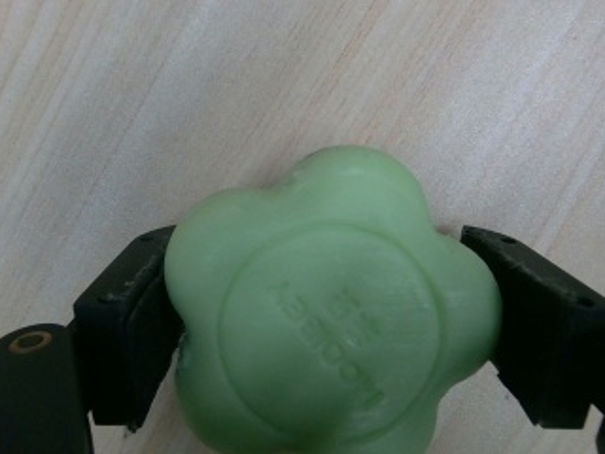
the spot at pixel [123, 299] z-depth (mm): 64
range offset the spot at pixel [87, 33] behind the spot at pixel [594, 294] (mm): 30
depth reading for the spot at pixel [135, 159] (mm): 102
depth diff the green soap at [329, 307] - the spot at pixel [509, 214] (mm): -44
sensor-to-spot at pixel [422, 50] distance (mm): 102
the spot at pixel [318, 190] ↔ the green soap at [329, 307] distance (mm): 18
